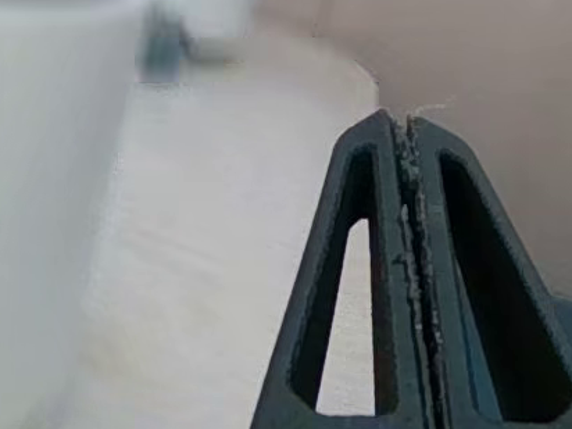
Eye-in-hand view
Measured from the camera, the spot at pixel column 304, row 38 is 132.0 cm away.
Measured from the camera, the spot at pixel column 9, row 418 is 39.4 cm away.
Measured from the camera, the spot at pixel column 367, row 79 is 124.0 cm away.
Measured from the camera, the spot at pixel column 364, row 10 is 129.6 cm away.
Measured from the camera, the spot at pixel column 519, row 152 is 136.4 cm away.
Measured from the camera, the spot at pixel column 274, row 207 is 74.6 cm away.
